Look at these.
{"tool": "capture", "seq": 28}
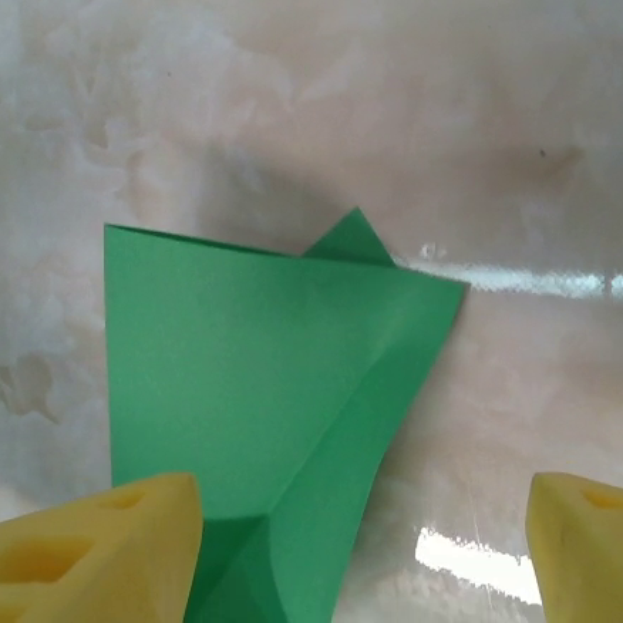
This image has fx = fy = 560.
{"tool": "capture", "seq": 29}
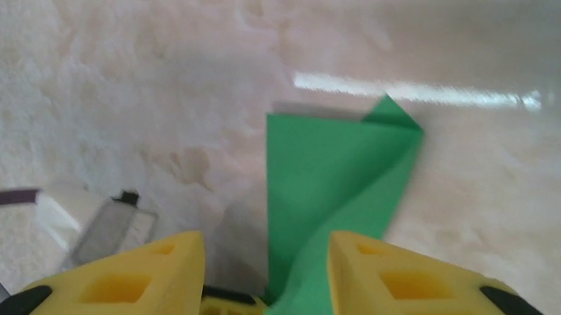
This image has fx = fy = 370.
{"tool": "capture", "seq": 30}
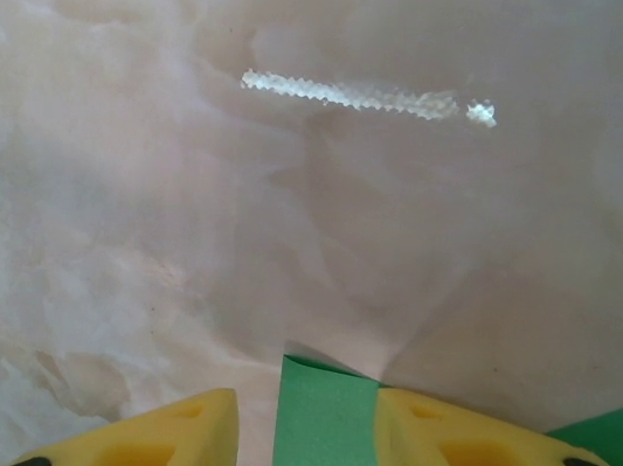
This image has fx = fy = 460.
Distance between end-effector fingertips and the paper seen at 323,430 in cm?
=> 1.0 cm
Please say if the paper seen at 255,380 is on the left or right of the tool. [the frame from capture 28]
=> left
